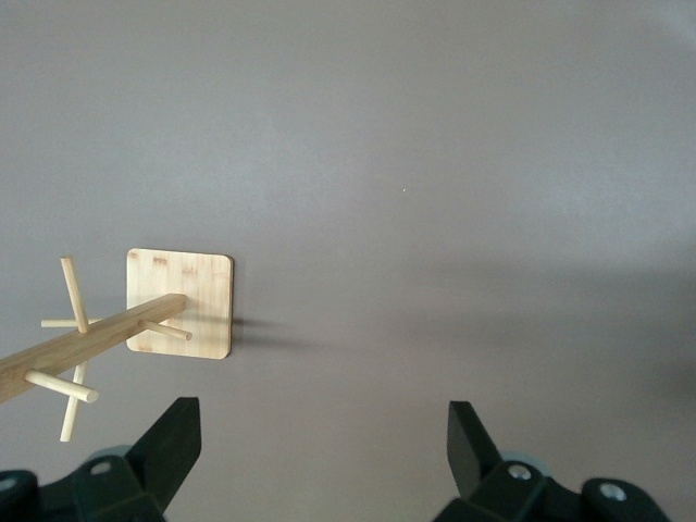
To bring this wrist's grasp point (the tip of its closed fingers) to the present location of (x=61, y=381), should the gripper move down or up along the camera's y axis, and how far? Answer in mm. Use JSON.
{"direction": "down", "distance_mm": 28}

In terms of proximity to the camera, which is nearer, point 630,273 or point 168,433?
point 168,433

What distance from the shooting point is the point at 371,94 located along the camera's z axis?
1.952 ft

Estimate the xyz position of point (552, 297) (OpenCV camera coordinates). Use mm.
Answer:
(293, 46, 610)

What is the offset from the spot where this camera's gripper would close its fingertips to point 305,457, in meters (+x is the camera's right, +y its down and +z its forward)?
(-0.062, 0.237, 0.491)

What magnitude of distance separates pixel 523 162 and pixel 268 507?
0.66m

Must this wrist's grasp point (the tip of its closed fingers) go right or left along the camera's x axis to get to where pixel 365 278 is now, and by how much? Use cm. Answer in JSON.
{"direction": "right", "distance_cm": 3.2}

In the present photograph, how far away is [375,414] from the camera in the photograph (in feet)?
2.10

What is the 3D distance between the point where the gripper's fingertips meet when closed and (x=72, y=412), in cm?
37.1

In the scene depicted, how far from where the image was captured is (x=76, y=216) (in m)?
0.64

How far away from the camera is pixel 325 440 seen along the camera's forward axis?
0.65 meters

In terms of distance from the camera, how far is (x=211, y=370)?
649 millimetres

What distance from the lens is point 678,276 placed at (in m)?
0.60

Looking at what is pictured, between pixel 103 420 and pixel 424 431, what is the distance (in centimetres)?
50.8

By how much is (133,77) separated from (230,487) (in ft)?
2.11

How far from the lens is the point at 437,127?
1.952ft

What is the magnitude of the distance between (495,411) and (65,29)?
846mm

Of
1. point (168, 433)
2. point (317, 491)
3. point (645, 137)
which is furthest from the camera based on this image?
point (317, 491)

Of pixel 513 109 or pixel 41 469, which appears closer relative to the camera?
pixel 513 109

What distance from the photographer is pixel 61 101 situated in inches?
24.35

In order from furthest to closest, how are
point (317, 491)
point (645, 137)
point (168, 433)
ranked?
point (317, 491)
point (645, 137)
point (168, 433)

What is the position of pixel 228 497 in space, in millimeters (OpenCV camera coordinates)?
(-196, 371, 669)

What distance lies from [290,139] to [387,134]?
139 millimetres

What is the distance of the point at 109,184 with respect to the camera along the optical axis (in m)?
0.63

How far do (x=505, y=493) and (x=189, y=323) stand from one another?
60.3 centimetres

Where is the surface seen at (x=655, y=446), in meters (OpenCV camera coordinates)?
(0.454, 0.270, 0.624)
